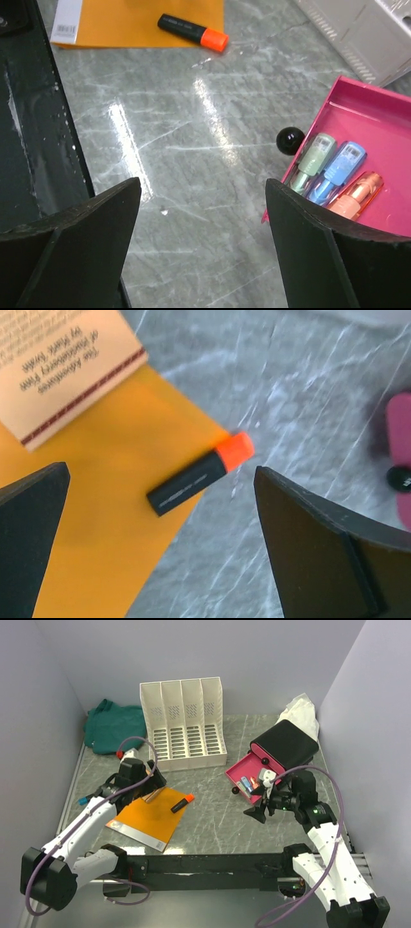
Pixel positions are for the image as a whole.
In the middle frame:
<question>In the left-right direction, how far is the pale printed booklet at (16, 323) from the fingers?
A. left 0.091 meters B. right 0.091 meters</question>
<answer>A</answer>
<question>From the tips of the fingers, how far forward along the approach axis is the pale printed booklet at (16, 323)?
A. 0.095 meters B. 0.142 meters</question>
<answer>A</answer>
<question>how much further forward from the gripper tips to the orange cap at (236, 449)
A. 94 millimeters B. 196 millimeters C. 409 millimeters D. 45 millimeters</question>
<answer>A</answer>
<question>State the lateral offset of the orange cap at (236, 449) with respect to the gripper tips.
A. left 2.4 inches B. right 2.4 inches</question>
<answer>B</answer>
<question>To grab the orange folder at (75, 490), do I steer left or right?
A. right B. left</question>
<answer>B</answer>
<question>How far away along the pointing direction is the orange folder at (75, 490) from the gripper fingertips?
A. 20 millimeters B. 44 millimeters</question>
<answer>B</answer>
